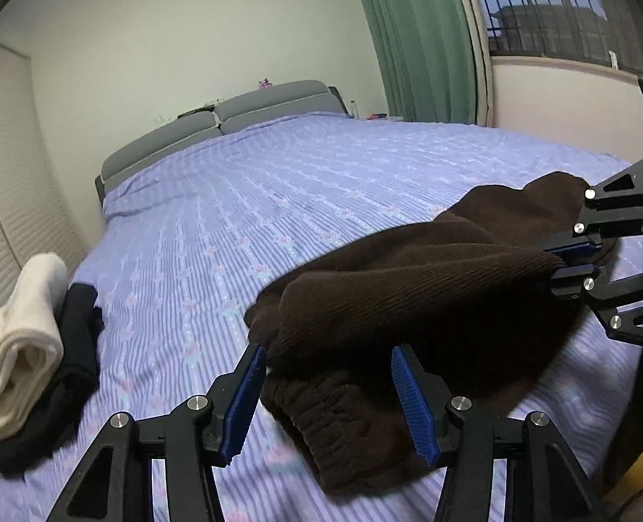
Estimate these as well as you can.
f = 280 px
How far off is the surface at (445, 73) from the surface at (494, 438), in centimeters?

~212.7 centimeters.

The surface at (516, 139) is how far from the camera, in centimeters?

~70.2 centimeters.

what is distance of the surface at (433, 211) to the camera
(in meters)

~0.371 meters.

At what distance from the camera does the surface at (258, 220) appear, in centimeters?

~47.5 centimeters.

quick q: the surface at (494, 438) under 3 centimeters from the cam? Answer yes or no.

No.

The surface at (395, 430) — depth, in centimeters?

~12.5 centimeters.

